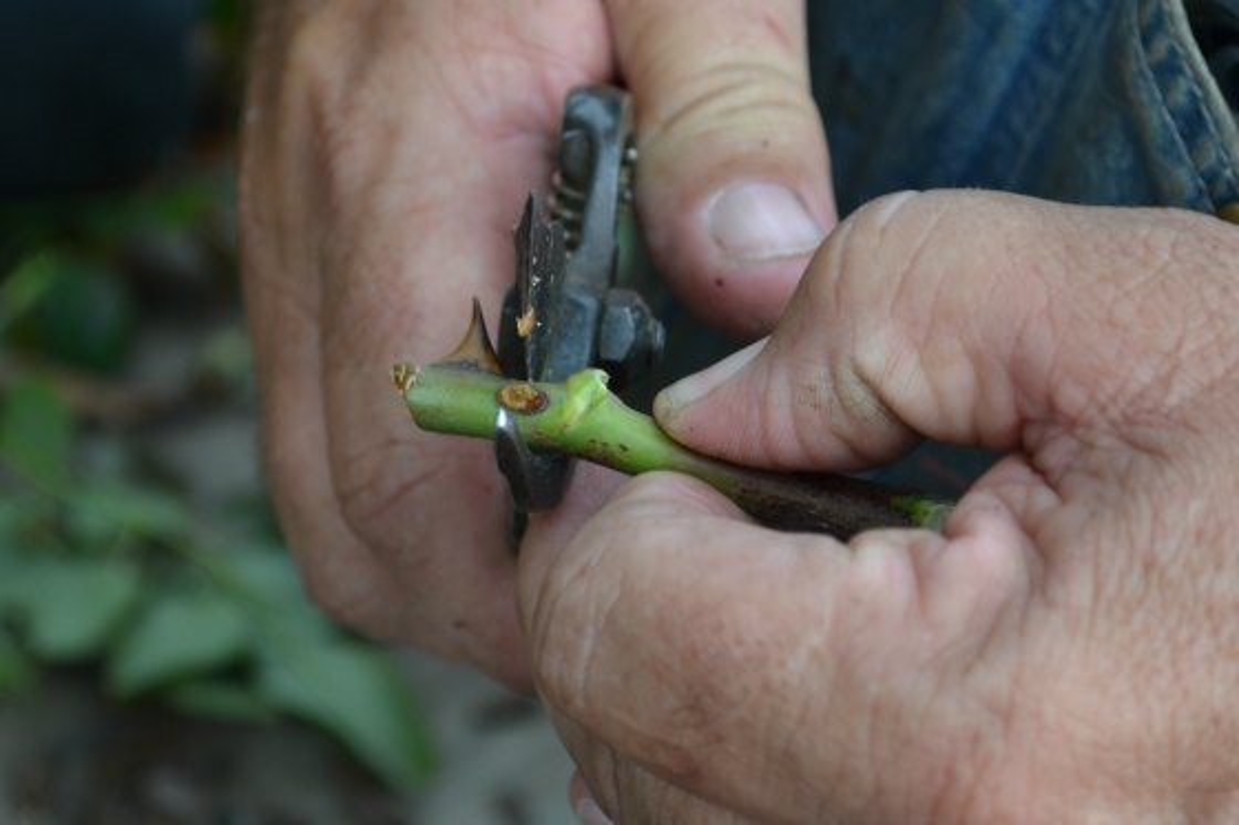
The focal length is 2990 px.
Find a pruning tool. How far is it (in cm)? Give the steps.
Position in the image: (571, 286)
Opposite edges: (518, 529), (607, 87)
Size in the image = sqrt((607 - 518)^2 + (529 - 87)^2) = 451 px
True size: about 5.9 cm
Distance from the camera = focal length * true size / size in the image = 2990 * 5.9 / 451 = 39.1 cm
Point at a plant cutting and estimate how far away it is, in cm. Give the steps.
Position in the image: (640, 441)
Opposite edges: (392, 370), (941, 525)
Size in the image = sqrt((941 - 392)^2 + (525 - 370)^2) = 570 px
True size: about 7.0 cm
Distance from the camera = focal length * true size / size in the image = 2990 * 7.0 / 570 = 36.7 cm
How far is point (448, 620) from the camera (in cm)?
45.4
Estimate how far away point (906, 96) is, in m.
0.468
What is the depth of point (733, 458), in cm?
37.2
